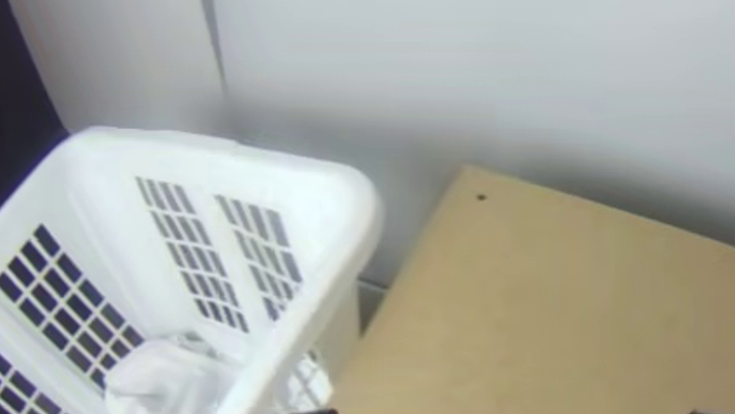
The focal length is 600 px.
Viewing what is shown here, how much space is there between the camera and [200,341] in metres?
0.66

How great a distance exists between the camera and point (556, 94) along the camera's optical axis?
496mm

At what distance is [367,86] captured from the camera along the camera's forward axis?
0.61 metres

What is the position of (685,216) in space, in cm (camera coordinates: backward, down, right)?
(-49.4, 0.4, 28.9)

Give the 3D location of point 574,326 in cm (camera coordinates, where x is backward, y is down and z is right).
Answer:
(-33.5, 7.0, 12.2)

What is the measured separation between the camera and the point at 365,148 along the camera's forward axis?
680mm

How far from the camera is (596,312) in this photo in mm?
339

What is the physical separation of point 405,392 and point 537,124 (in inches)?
11.96

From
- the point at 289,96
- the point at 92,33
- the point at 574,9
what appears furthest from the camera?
the point at 92,33

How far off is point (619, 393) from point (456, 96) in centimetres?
33.9

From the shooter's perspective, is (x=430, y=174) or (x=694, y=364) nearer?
(x=694, y=364)

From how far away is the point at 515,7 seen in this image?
0.47 m

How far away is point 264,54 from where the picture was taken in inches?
26.37

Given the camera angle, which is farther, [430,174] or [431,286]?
[430,174]

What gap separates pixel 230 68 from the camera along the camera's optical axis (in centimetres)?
71.7

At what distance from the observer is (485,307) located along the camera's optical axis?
0.35m

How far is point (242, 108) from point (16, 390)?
1.416ft

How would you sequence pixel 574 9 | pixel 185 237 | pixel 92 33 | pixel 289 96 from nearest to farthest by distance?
pixel 574 9 < pixel 185 237 < pixel 289 96 < pixel 92 33

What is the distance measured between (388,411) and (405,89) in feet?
1.17

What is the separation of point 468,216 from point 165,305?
1.319ft

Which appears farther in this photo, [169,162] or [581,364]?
[169,162]

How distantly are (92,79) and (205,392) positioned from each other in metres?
0.60

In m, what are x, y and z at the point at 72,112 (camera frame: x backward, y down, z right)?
(-1.054, -0.191, -0.579)
